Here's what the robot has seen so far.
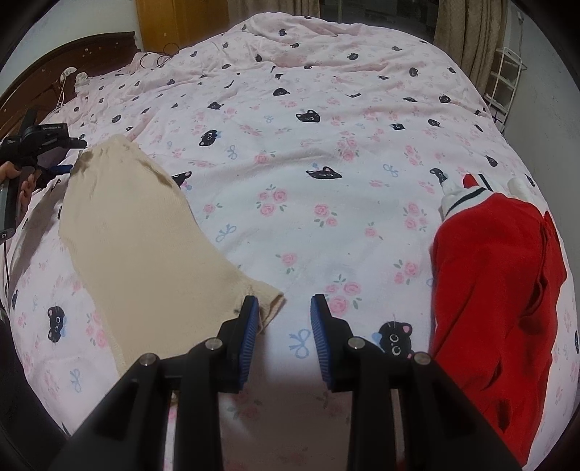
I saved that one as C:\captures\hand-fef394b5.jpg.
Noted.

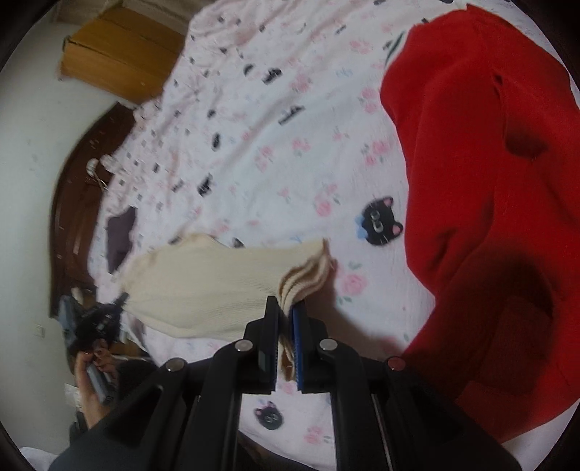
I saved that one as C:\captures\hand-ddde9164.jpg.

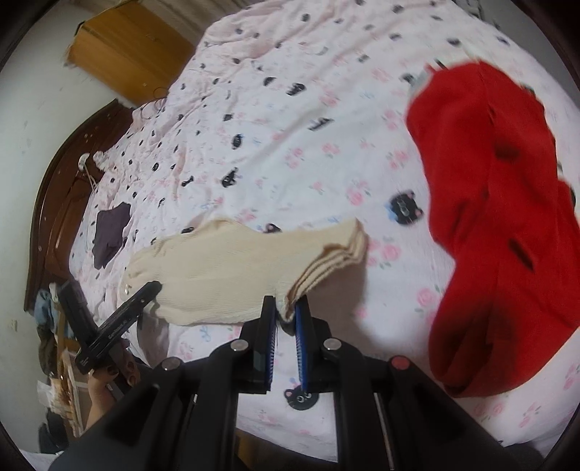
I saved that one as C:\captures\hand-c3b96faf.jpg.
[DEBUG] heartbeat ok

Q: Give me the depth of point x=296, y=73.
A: Around 34.5cm
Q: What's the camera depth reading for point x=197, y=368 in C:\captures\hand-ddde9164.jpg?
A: Around 7.0cm
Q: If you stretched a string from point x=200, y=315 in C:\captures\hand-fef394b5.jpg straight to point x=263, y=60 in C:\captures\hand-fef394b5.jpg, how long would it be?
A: Around 72.5cm
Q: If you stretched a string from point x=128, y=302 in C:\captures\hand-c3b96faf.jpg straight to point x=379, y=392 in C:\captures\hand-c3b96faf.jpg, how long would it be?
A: Around 29.0cm
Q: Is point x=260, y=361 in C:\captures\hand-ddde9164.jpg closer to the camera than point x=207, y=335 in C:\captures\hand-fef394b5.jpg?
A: Yep
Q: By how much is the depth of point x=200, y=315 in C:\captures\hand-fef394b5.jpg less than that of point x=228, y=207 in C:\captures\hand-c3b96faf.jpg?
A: 15.8cm
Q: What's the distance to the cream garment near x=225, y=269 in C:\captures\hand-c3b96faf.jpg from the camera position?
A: Around 23.0cm
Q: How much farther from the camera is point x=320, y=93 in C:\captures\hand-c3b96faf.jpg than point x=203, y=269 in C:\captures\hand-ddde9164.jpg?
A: 5.3cm
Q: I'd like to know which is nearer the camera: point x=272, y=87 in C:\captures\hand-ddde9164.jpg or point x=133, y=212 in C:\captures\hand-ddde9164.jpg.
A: Point x=272, y=87 in C:\captures\hand-ddde9164.jpg
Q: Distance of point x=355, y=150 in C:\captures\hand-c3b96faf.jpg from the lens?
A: Around 21.5cm
